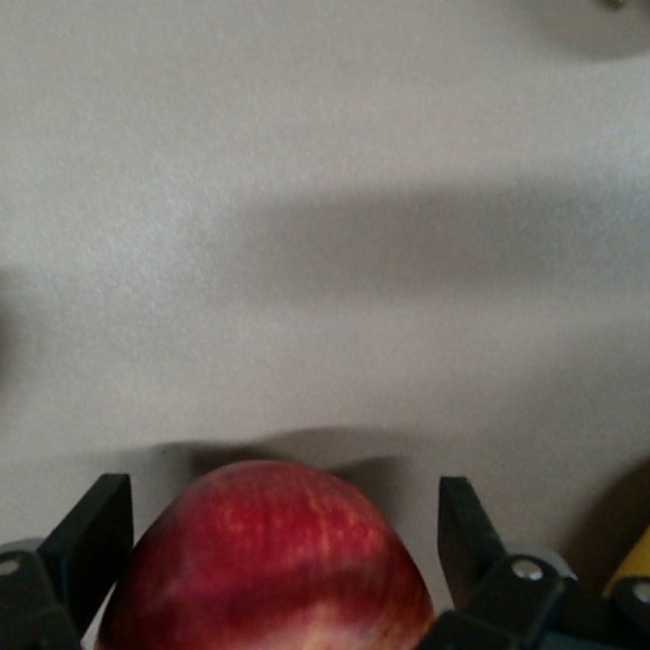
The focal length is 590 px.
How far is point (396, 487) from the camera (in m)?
0.17
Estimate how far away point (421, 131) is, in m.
0.16
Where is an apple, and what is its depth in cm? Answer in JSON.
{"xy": [271, 555], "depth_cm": 11.4}
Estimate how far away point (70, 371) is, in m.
0.17
